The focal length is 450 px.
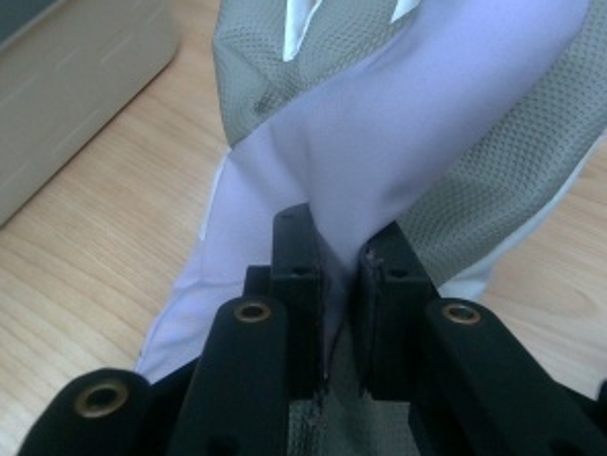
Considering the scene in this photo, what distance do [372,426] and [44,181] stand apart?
0.20 metres

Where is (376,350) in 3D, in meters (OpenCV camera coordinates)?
(0.012, 0.020, 0.075)

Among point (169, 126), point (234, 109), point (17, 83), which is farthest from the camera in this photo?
point (169, 126)

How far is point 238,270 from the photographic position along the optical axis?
0.355 ft

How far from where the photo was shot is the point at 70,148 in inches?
8.36

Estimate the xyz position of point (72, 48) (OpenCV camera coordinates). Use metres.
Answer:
(-0.097, -0.076, 0.183)

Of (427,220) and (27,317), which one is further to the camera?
(27,317)

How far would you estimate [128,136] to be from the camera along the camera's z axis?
0.739 ft

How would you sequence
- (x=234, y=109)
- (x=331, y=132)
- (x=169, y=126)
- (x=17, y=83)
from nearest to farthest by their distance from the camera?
(x=331, y=132)
(x=234, y=109)
(x=17, y=83)
(x=169, y=126)

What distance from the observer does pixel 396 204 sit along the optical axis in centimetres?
8.2

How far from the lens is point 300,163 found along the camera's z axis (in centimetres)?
9.0

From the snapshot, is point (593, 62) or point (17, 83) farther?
point (17, 83)

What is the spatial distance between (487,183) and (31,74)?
173mm

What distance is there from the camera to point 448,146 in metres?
0.08

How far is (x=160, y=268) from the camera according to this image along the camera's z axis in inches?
7.60

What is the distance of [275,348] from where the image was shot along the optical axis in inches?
2.37

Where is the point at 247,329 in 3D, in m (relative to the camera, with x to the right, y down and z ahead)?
(-0.008, 0.014, 0.063)

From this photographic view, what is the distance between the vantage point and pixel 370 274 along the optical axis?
76 millimetres

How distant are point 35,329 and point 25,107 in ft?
0.30

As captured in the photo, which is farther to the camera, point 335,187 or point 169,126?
point 169,126

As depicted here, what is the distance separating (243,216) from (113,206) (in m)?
0.13

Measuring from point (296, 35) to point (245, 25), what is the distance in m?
0.02

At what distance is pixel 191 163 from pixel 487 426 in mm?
192
